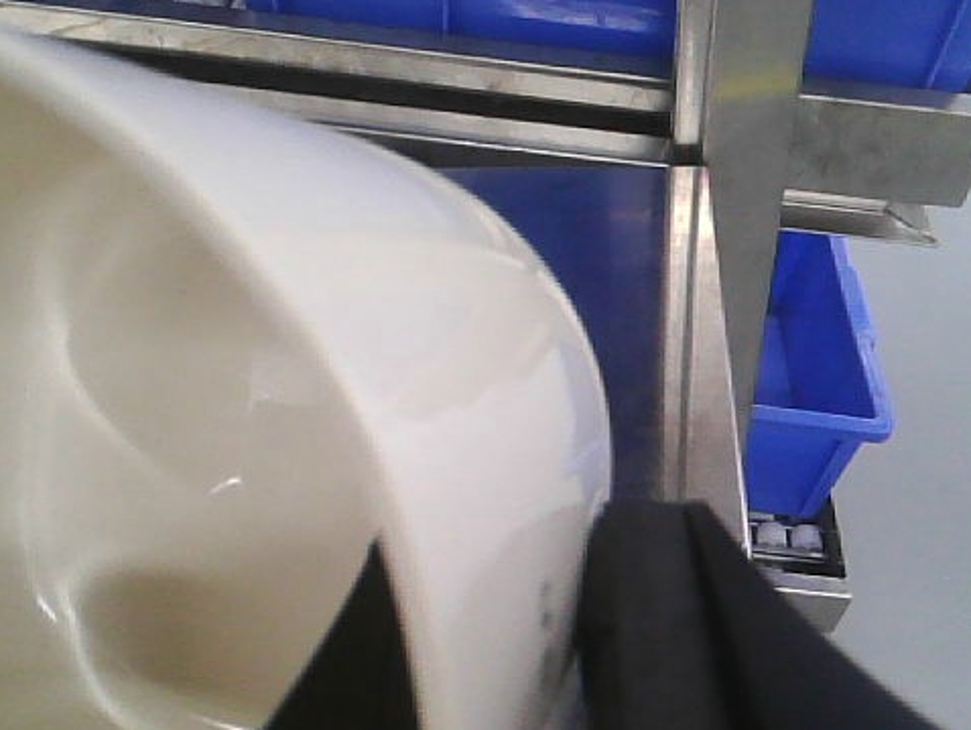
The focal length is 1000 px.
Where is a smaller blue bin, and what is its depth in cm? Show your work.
Position in the image: (813, 336)
Endpoints: (807, 517), (847, 255)
Span in the image = sqrt((847 - 807)**2 + (517 - 255)**2) = 265 px
Real span ~ 28.5 cm
Depth = focal length * real span / span in the image = 1000 * 28.5 / 265 = 107.5 cm
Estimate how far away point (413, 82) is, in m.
0.573
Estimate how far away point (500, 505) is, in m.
0.089
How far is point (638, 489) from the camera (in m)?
0.382
